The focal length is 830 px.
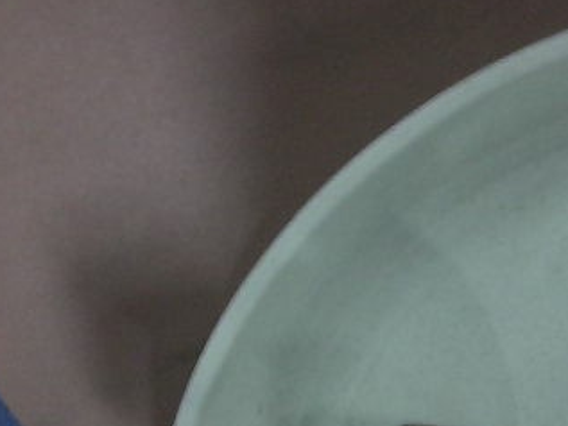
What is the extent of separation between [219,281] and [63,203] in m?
0.030

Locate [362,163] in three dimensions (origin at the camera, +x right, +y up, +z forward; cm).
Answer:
(1.1, 0.7, 12.0)

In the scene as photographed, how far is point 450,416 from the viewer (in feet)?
0.509

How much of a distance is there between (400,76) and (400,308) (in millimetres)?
41

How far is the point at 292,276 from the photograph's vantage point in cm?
13.0

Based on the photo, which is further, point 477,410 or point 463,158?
point 477,410

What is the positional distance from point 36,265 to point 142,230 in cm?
2.0

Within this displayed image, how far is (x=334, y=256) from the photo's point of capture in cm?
13.5

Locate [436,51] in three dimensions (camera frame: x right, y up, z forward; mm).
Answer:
(26, 28, 142)

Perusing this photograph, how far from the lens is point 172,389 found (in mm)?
158

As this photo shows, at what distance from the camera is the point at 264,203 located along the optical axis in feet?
0.489

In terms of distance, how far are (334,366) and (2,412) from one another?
0.206 feet

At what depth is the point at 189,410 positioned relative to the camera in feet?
0.428

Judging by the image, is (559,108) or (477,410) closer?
(559,108)

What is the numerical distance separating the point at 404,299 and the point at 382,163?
0.037 metres

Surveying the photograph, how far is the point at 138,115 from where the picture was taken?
0.478 feet

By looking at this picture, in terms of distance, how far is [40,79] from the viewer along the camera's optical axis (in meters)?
0.145

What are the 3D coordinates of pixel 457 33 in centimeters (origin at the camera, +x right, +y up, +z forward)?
(2.9, 3.0, 14.1)

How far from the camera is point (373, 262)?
14.2cm
